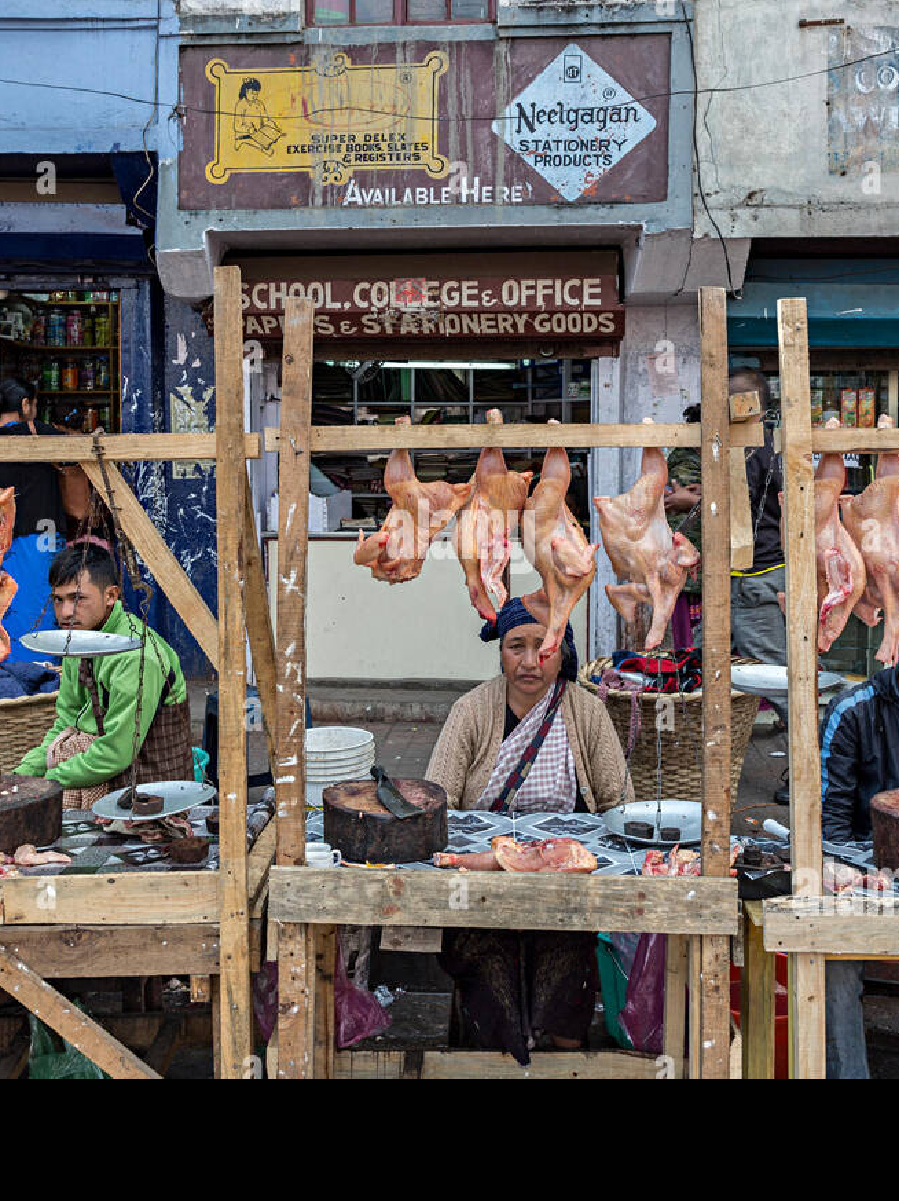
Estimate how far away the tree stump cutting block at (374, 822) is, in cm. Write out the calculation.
Edge pixels: (324, 822), (447, 822)
Physical size across the line of sight ≈ 34.2 cm
Apparent size = 447 − 324 = 123 px
Focal length ≈ 1220 px
Distance = focal length × physical size ÷ apparent size = 1220 × 34.2 ÷ 123 = 339.2 cm
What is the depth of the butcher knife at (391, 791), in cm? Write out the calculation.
Edge pixels: (372, 764), (420, 814)
Physical size across the line of sight ≈ 19.6 cm
Apparent size = √((420 − 372)² + (814 − 764)²) = 69 px
Distance = focal length × physical size ÷ apparent size = 1220 × 19.6 ÷ 69 = 346.6 cm
